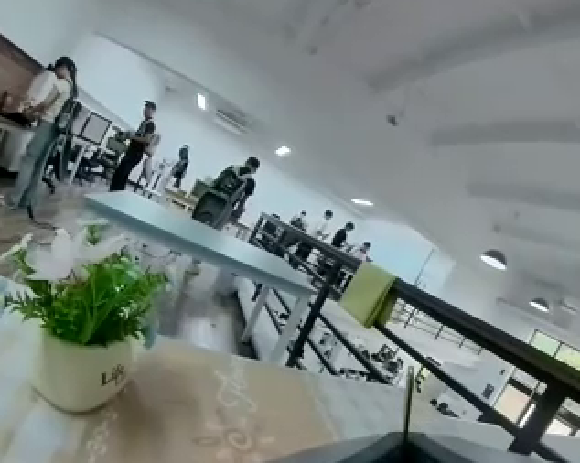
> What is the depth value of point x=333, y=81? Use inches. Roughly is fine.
167 in, roughly.
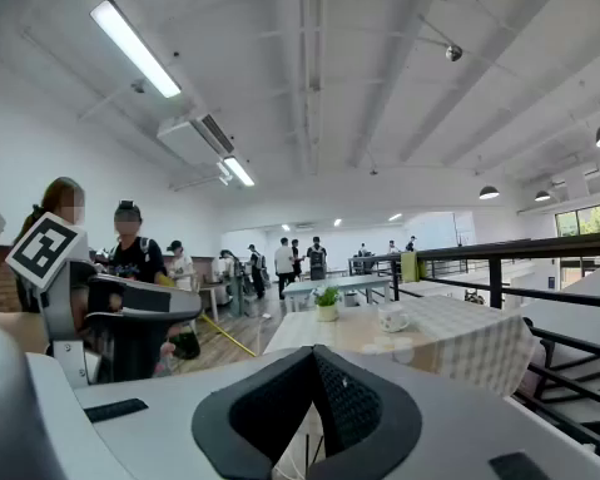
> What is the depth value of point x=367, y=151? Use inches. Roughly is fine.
167 in, roughly.
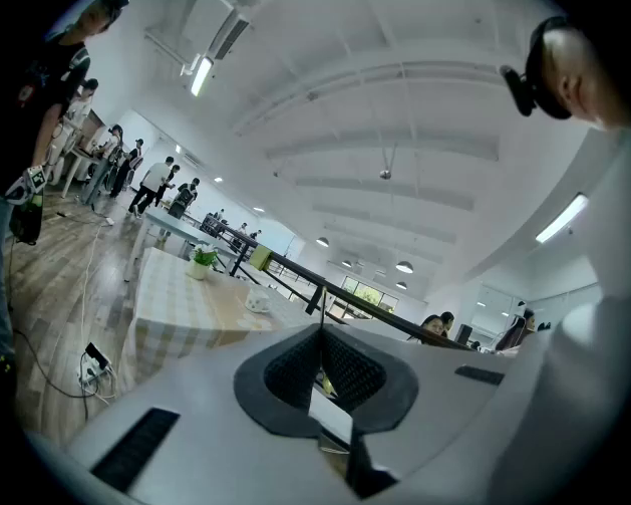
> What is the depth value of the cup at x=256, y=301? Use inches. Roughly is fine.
26 in, roughly.
